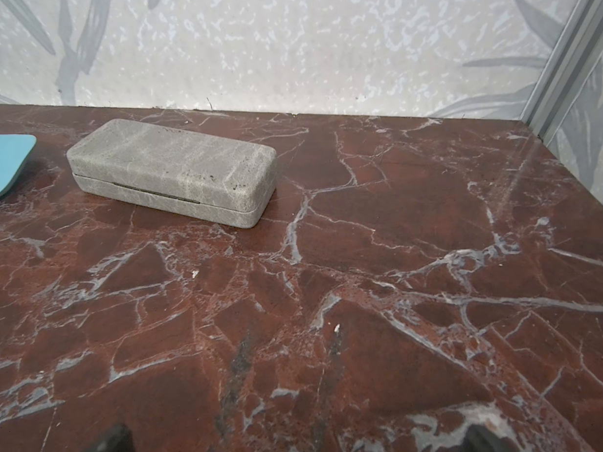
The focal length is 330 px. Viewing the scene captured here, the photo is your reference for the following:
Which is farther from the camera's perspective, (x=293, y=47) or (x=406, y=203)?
(x=293, y=47)

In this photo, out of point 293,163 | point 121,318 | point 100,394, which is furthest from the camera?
point 293,163

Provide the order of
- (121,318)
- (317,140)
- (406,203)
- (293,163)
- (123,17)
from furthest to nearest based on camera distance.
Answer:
(123,17), (317,140), (293,163), (406,203), (121,318)

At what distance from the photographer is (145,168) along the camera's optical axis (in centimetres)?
25.0

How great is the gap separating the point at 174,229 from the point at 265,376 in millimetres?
134

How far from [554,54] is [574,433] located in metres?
0.40

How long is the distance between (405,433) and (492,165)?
27.7 cm

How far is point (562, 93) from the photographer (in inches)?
15.98

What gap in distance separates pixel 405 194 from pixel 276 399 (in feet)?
0.67

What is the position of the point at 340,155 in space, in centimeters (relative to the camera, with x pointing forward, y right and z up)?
(34.2, 3.9, 6.5)

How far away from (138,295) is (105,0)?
0.34 m

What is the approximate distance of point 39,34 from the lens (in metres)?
0.39

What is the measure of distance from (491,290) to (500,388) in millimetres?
68

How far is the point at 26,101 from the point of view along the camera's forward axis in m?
0.44

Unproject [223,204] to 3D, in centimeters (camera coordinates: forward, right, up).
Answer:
(24.6, -5.8, 1.4)

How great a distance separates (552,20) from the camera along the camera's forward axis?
392 millimetres

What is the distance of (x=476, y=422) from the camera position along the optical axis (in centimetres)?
16.5

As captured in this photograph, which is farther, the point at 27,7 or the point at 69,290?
the point at 27,7

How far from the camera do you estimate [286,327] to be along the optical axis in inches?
7.80

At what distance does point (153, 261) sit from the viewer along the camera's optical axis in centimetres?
23.0

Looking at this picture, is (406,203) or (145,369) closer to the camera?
(145,369)

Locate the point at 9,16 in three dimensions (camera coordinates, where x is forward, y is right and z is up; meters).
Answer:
(0.382, -0.331, 0.221)

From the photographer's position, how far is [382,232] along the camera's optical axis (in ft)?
0.87
